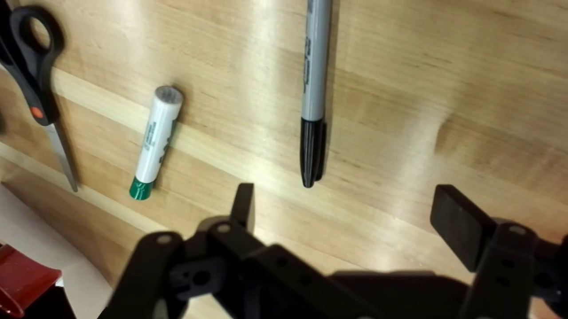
Tell me how far into the scene the spot at pixel (221, 235) sits, measured from the camera. Approximately 109 millimetres
how about the spot at pixel (543, 43), is it farther than 300 millimetres from the camera No
distance camera the spot at pixel (185, 271) Approximately 108 millimetres
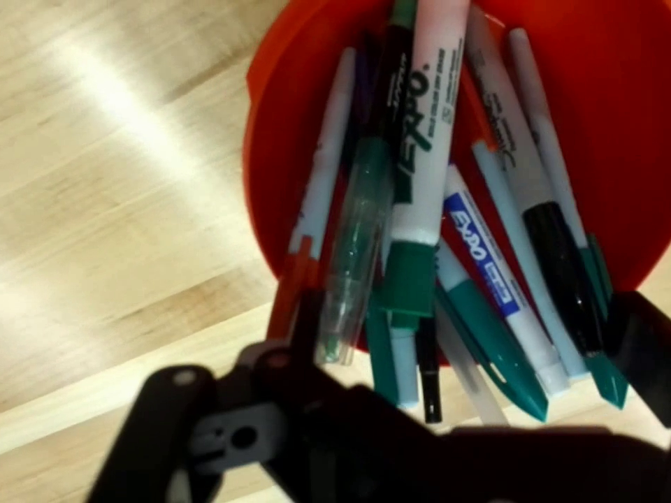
Tell me how far into the scene the spot at pixel (601, 179) sits, measured from the camera. Approximately 191 millimetres
how about the spot at pixel (205, 268), is it farther than 350 millimetres from the camera No
distance camera the spot at pixel (26, 107) Approximately 222 millimetres
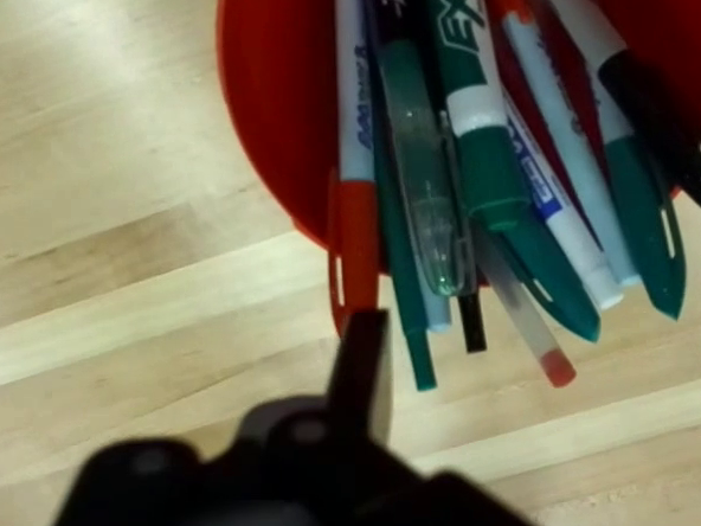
Tell me how far into the scene the spot at pixel (240, 200) sits, measured from the camera. Approximately 348 millimetres
how about the spot at pixel (592, 508), is it farther than 300 millimetres from the camera Yes
distance camera the spot at pixel (316, 236) Approximately 260 millimetres
